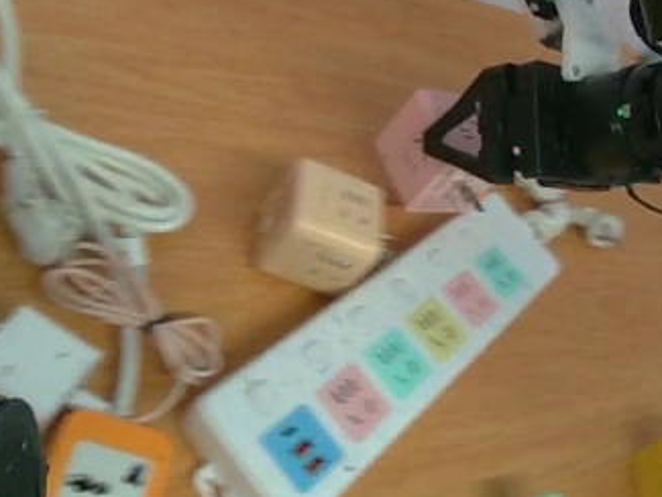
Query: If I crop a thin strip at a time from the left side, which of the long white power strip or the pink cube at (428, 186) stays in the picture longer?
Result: The pink cube
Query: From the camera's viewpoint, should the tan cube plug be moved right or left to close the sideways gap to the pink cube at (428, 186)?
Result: Right
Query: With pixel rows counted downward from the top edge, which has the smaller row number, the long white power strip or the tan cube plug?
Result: The tan cube plug
